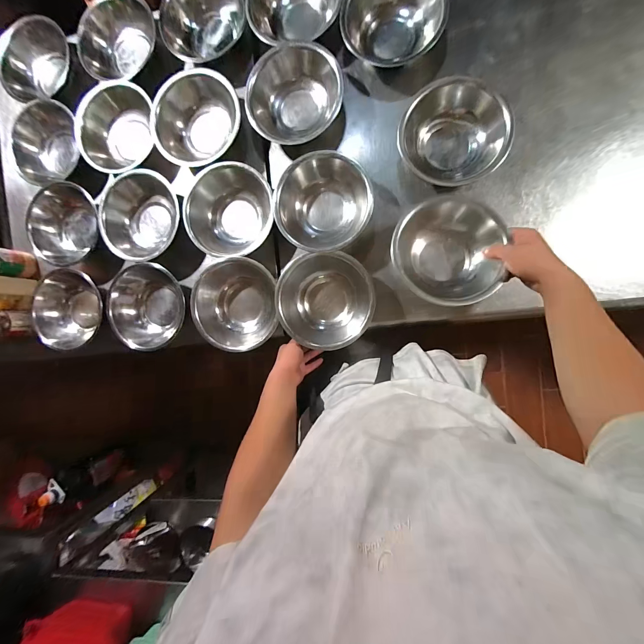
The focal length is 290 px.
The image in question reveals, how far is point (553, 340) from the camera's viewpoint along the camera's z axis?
446mm

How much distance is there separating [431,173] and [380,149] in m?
0.12

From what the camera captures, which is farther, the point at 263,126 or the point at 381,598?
the point at 263,126

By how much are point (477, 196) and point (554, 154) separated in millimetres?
160

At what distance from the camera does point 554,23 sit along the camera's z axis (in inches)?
22.59

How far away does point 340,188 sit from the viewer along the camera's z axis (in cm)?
59.8

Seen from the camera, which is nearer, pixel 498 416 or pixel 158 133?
pixel 498 416

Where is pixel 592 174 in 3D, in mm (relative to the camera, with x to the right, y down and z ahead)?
(523, -285, 570)

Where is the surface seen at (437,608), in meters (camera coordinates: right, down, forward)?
(0.067, 0.167, 0.172)

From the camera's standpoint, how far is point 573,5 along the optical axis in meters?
0.56

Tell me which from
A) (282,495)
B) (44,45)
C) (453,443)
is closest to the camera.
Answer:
(453,443)

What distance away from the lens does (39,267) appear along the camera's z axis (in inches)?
31.19

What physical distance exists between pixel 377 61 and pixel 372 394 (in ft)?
2.31

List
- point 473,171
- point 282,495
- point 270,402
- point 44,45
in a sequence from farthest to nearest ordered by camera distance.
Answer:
point 44,45, point 473,171, point 270,402, point 282,495

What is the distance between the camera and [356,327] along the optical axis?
565 millimetres

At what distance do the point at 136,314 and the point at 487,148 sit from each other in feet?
2.72

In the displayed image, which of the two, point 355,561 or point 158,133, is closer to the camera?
point 355,561

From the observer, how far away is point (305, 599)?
7.96 inches

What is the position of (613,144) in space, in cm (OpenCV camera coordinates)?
(55.7, -33.9, 56.3)

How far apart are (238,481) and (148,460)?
119.7 centimetres

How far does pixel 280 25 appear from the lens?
2.134 ft

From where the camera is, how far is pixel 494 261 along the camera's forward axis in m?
0.50

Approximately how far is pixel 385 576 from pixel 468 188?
2.125 ft
